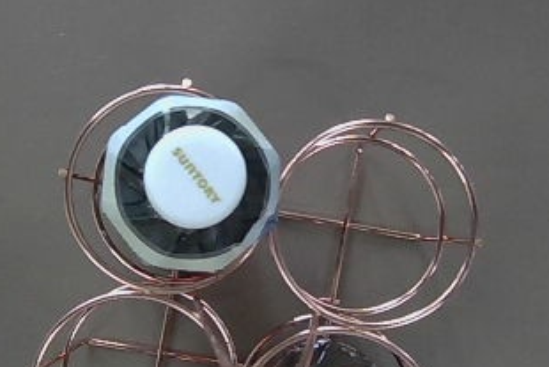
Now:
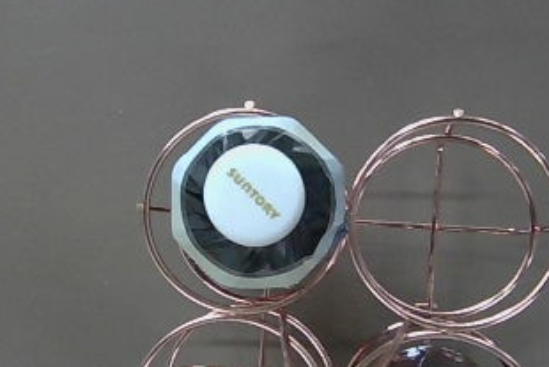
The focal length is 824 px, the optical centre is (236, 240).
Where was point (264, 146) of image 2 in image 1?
moved
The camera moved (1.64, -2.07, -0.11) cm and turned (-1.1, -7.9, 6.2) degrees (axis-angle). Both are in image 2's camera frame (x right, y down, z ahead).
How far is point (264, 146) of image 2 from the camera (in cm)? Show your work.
Same point in image 1: it moved, so can't triangulate
Depth ≈ 27.3 cm
